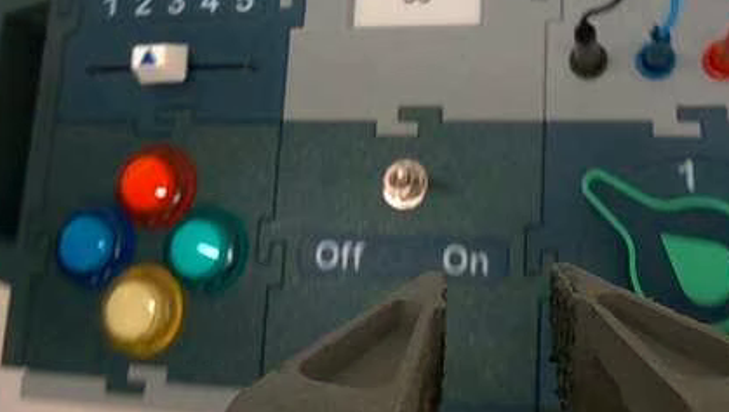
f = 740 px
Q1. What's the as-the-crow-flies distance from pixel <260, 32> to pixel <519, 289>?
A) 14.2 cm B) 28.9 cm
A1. A

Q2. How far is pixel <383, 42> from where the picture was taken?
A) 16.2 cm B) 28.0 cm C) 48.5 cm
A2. B

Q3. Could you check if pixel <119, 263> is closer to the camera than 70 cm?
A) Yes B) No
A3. A

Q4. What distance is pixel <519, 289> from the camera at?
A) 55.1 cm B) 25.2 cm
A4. B

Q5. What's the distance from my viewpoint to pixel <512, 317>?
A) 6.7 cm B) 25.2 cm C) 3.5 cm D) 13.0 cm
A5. B

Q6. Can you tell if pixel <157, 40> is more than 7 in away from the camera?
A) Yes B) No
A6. A

